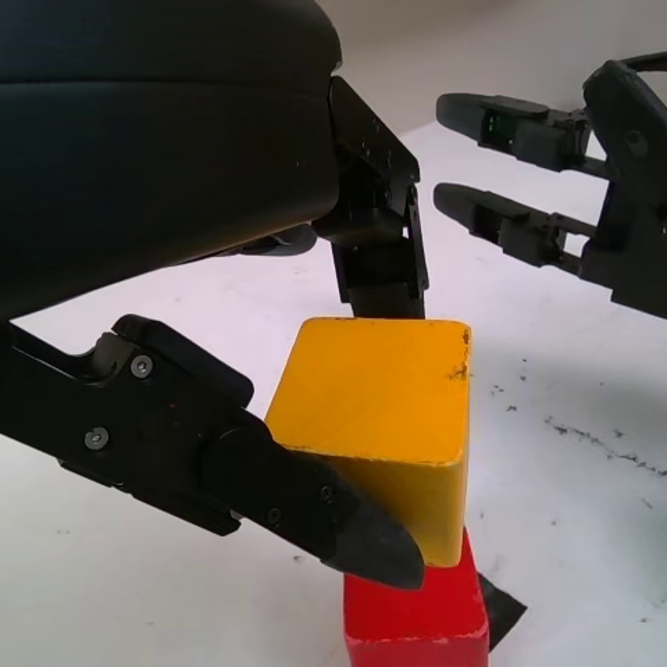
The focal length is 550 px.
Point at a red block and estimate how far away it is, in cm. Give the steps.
Position in the image: (417, 627)
Opposite edges: (343, 599), (484, 599)
Size in the image = 484 - 343 = 141 px
True size: about 4.5 cm
Distance = focal length * true size / size in the image = 550 * 4.5 / 141 = 17.6 cm
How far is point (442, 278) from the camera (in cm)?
34.8
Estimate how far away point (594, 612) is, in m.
0.208
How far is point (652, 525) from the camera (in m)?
0.227
